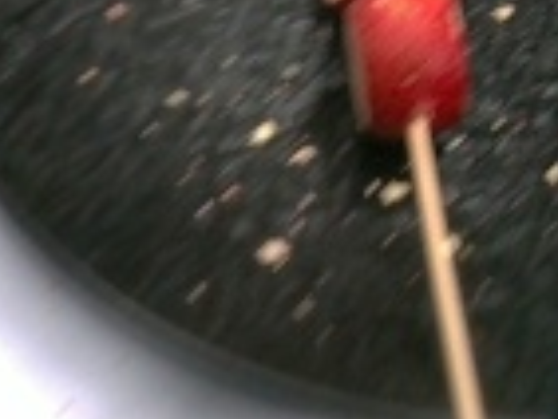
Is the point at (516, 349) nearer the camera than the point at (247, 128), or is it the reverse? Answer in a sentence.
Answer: Of the point at (516, 349) and the point at (247, 128), the one in front from the camera's view is the point at (516, 349).
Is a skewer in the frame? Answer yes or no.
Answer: yes
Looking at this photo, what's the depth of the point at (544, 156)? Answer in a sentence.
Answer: The distance between the lens and the point at (544, 156) is 19.5 cm.
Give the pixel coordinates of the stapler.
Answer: The camera can't see the stapler from here.
